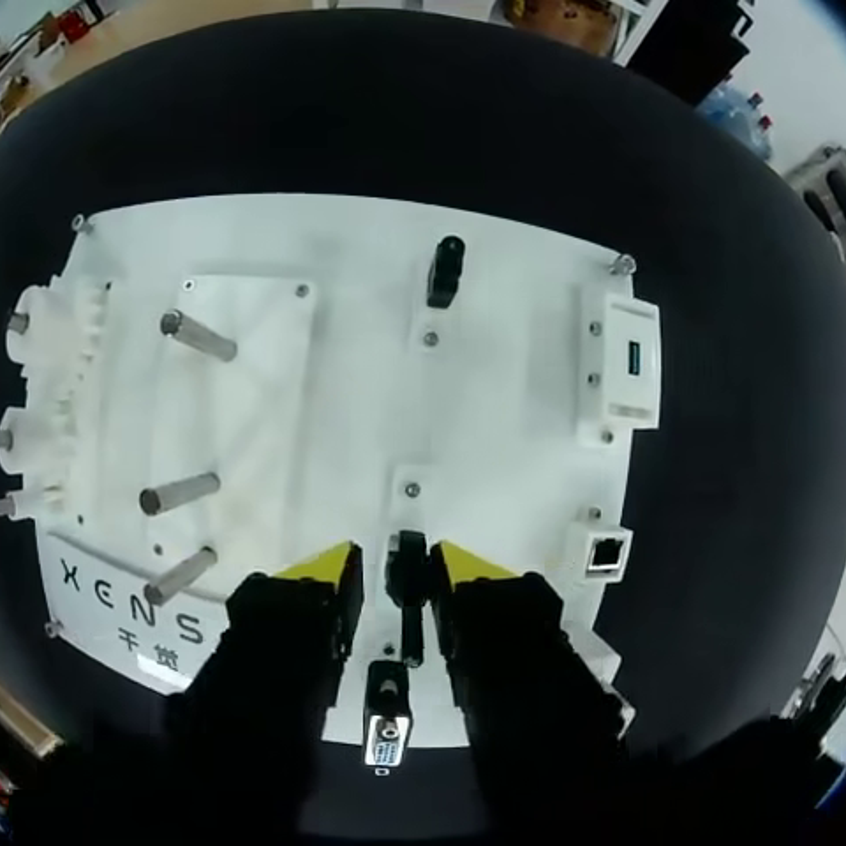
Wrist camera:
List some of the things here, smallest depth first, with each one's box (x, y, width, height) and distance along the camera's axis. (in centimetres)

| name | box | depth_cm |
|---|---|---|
| metal cylindrical peg | [143, 546, 76, 60] | 8.1 |
| metal cylindrical peg | [139, 472, 81, 44] | 8.2 |
| metal cylindrical peg | [160, 310, 78, 51] | 8.5 |
| white ethernet port block | [564, 520, 69, 63] | 11.8 |
| white plastic board | [37, 196, 594, 548] | 12.7 |

